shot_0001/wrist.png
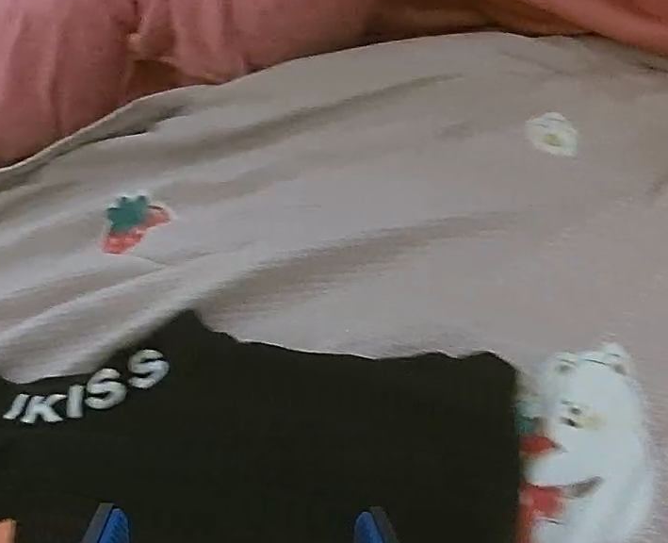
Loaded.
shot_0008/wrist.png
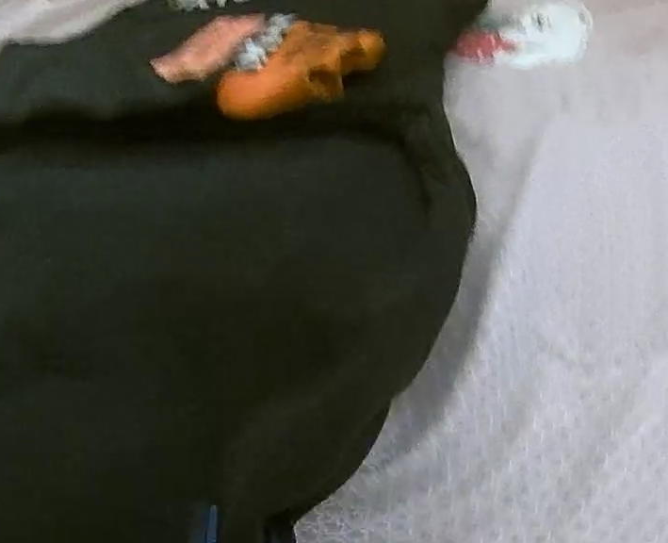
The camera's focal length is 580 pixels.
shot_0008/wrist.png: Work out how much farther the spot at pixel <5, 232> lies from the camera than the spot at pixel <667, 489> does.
11.3 centimetres
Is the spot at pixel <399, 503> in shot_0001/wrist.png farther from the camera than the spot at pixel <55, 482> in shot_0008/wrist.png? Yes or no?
yes
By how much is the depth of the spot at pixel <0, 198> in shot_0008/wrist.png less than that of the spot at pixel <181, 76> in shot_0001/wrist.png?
18.9 centimetres
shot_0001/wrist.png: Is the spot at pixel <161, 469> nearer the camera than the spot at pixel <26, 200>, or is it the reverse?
the spot at pixel <161, 469>
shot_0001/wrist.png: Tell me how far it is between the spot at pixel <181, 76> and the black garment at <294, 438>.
33.6 centimetres
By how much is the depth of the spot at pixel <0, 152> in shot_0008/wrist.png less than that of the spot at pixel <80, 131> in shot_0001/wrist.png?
13.4 centimetres
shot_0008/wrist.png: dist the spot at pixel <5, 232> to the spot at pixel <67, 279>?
6.6 centimetres
